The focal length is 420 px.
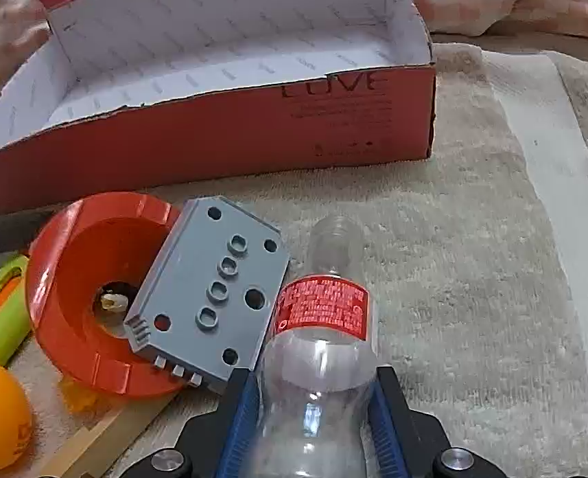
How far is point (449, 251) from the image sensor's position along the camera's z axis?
0.151 m

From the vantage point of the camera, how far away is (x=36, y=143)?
18.7cm

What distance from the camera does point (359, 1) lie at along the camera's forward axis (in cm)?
27.9

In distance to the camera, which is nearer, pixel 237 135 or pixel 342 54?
pixel 237 135

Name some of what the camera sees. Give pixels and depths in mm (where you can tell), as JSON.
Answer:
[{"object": "orange ring", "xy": [89, 292]}, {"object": "grey block", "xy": [213, 302], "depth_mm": 130}, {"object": "open red cardboard box", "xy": [206, 134], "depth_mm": 184}, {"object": "clear plastic bottle", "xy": [319, 354]}]

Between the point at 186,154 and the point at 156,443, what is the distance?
0.425 ft

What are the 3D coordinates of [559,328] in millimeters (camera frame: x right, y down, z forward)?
(89, 29, 119)

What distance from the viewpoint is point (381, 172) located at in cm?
18.9

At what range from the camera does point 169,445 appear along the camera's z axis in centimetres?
11.3

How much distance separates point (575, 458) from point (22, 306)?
0.680 feet

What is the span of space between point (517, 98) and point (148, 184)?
0.218 metres

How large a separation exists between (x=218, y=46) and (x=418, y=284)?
0.862 feet

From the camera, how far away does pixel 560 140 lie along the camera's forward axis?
0.193 meters

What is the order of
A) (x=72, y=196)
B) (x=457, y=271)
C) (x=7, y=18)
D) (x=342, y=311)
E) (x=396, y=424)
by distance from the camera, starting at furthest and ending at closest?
(x=7, y=18) → (x=72, y=196) → (x=457, y=271) → (x=342, y=311) → (x=396, y=424)

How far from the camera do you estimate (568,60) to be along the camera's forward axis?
225 mm

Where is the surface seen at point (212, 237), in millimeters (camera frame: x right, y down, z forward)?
(-28, -1, 142)

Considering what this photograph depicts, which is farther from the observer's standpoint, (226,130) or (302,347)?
(226,130)

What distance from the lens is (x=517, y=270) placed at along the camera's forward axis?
13.9cm
